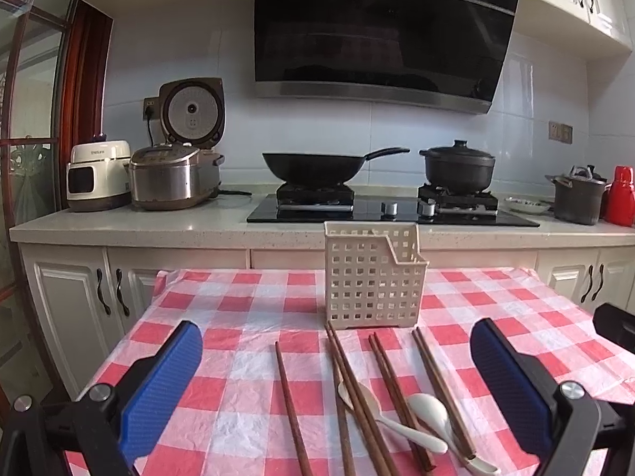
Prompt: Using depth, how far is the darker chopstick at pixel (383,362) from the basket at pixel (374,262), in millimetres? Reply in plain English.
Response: Straight-line distance, the darker chopstick at pixel (383,362) to the basket at pixel (374,262): 138 mm.

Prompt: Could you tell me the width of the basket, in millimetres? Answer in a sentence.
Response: The basket is approximately 143 mm in width.

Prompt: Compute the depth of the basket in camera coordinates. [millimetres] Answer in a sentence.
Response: The basket has a depth from the camera of 448 mm.

